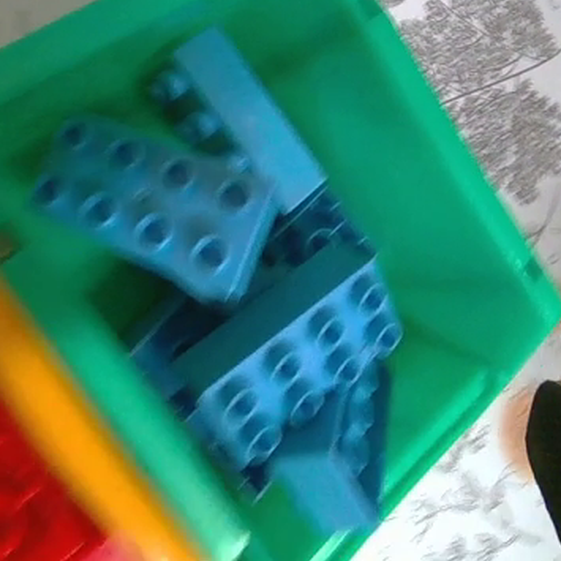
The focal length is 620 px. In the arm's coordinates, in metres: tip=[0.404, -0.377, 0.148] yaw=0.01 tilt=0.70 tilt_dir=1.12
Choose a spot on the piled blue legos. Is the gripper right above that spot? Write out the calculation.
Piled blue legos: at (182, 206)
Where the gripper would land: (157, 378)
Error right in the picture: about 0.014 m
Error up in the picture: about 0.043 m
Picture right, in the arm's axes = (cos(yaw), sin(yaw)) = (cos(0.01), sin(0.01)) = (1.000, 0.010)
Picture up, in the arm's axes = (-sin(yaw), cos(yaw)) = (-0.010, 1.000)
Move = error right * picture right + error up * picture up = 0.014 * (1.000, 0.010) + 0.043 * (-0.010, 1.000) = (0.014, 0.043) m
Goal = tip + move = (0.404, -0.377) + (0.014, 0.043) = (0.418, -0.334) m
Length of the move = sqrt(0.014^2 + 0.043^2) = 0.045 m
Lined up (within 0.02 m)? 0.045 >= 0.02, so no
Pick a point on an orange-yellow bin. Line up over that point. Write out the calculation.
Orange-yellow bin: at (30, 354)
Where the gripper would land: (157, 378)
Error right in the picture: about -0.027 m
Error up in the picture: about 0.006 m
Picture right, in the arm's axes = (cos(yaw), sin(yaw)) = (cos(0.01), sin(0.01)) = (1.000, 0.010)
Picture up, in the arm's axes = (-sin(yaw), cos(yaw)) = (-0.010, 1.000)
Move = error right * picture right + error up * picture up = -0.027 * (1.000, 0.010) + 0.006 * (-0.010, 1.000) = (-0.027, 0.006) m
Goal = tip + move = (0.404, -0.377) + (-0.027, 0.006) = (0.377, -0.371) m
Length of the move = sqrt((-0.027)^2 + 0.006^2) = 0.028 m
Lined up before the move (within 0.02 m)? 0.028 >= 0.02, so no
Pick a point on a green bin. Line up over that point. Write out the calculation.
Green bin: at (465, 190)
Where the gripper would land: (157, 378)
Error right in the picture: about 0.087 m
Error up in the picture: about 0.045 m
Picture right, in the arm's axes = (cos(yaw), sin(yaw)) = (cos(0.01), sin(0.01)) = (1.000, 0.010)
Picture up, in the arm's axes = (-sin(yaw), cos(yaw)) = (-0.010, 1.000)
Move = error right * picture right + error up * picture up = 0.087 * (1.000, 0.010) + 0.045 * (-0.010, 1.000) = (0.087, 0.046) m
Goal = tip + move = (0.404, -0.377) + (0.087, 0.046) = (0.491, -0.331) m
Length of the move = sqrt(0.087^2 + 0.046^2) = 0.098 m
Lined up before the move (within 0.02 m)? 0.098 >= 0.02, so no
